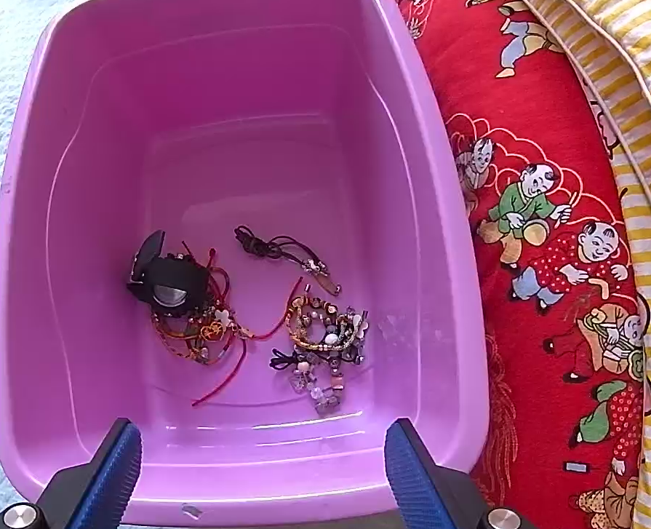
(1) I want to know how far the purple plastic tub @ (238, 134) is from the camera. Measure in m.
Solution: 0.436 m
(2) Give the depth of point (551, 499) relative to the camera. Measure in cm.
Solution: 19.4 cm
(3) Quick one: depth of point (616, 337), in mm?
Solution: 185 mm
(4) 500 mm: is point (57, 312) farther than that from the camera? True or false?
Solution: false
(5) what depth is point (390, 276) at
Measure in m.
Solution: 0.328 m
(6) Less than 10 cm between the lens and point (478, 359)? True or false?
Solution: false
